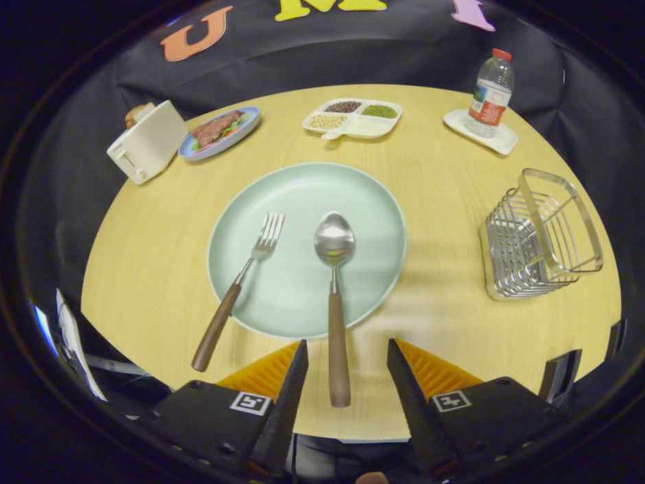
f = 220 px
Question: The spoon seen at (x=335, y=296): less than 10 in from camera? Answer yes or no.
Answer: Yes

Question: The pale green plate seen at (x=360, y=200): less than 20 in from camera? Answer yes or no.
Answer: Yes

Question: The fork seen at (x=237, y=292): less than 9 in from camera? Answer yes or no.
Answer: Yes

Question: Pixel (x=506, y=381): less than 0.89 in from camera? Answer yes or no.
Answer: No

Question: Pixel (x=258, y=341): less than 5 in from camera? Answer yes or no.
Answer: No

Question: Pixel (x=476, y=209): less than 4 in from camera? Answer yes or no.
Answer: No

